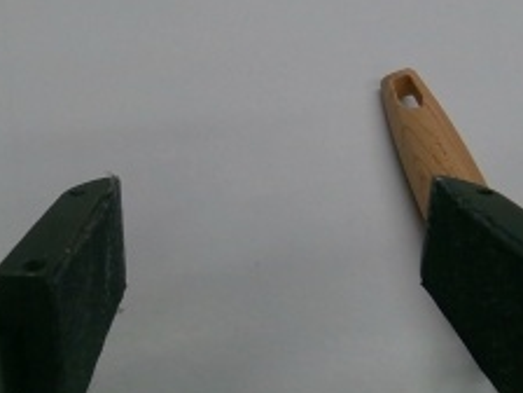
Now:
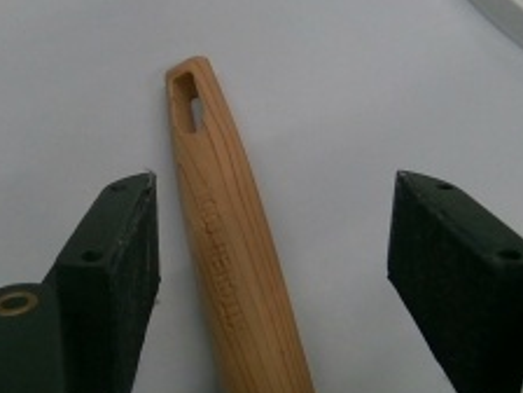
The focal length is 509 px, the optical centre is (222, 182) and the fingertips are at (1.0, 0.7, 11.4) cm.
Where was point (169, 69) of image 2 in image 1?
[384, 77]
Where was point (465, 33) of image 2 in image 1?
out of view
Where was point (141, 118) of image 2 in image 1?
[361, 107]
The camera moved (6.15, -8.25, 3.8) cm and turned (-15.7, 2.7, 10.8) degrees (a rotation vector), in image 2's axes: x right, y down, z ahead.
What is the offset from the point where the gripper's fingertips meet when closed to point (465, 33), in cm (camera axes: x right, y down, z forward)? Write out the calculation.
Same point in image 1: out of view, so can't triangulate
Estimated depth ~ 18.9 cm
Right of the camera = (x - centre x) * depth / focal length = (465 - 222) * 18.9 / 509 = 9.0 cm
Down from the camera = (y - centre y) * depth / focal length = (33 - 182) * 18.9 / 509 = -5.5 cm
From the fingertips = (right, down, depth) - fingertips = (9.0, -5.5, 18.9) - (1.0, 0.7, 11.4) = (8.0, -6.2, 7.5) cm
Is that point where the fingertips would close? no
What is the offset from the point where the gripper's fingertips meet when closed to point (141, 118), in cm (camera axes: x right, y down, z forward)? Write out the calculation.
Same point in image 1: (361, 107)
Lens distortion: small
With the camera's turn undone = (361, 107) rotated by (15.7, -2.7, -10.8) degrees = (315, -68)
Disparity in y = -68 - 118 = -186 px
Pixels from centre = -68 - 182 = -250 px
Depth = (focal length * move down - pixels from centre * move ahead) / disparity = (509 * (-8.25) - (-250) * 3.8) / (-186) = (-4199.25 - (-950)) / (-186) = -3249.25 / (-186) = 17.5 cm
Right of the camera = (x - centre x) * depth / focal length = (141 - 222) * 17.5 / 509 = -2.8 cm
Down from the camera = (y - centre y) * depth / focal length = (118 - 182) * 17.5 / 509 = -2.2 cm
From the fingertips = (right, down, depth) - fingertips = (-2.8, -2.2, 17.5) - (1.0, 0.7, 11.4) = (-3.8, -2.9, 6.1) cm
Is that point where the fingertips would close? no
